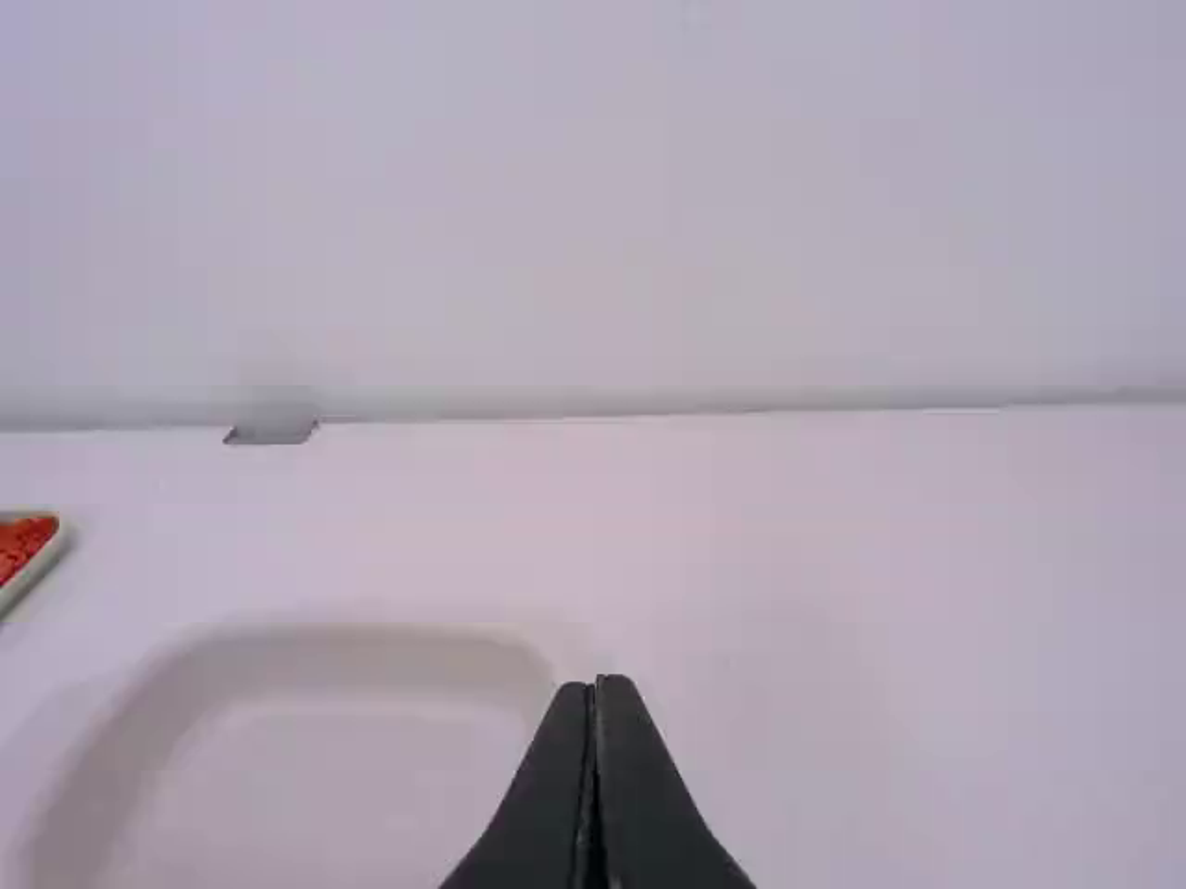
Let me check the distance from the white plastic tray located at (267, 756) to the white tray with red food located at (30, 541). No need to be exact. 24 centimeters
